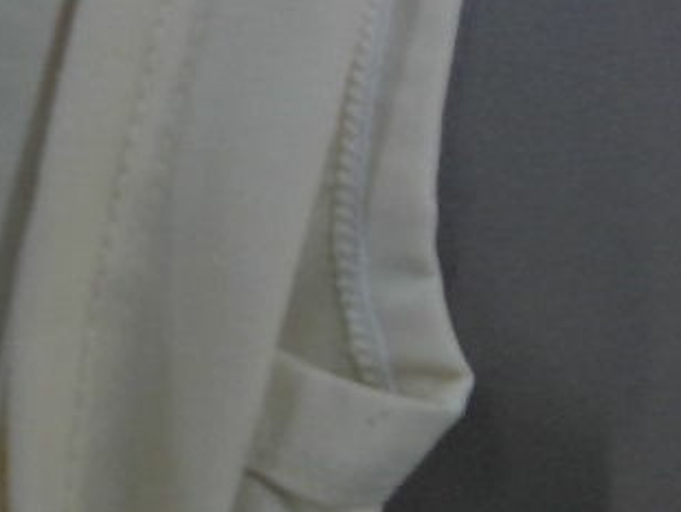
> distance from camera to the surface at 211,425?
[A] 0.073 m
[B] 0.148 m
B
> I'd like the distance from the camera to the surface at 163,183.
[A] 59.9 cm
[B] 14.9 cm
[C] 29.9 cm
B
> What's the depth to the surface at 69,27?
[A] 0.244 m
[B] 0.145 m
B
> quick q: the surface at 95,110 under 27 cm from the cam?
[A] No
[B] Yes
B
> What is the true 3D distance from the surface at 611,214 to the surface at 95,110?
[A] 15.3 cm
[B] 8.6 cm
B
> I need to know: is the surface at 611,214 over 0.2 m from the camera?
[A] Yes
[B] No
B
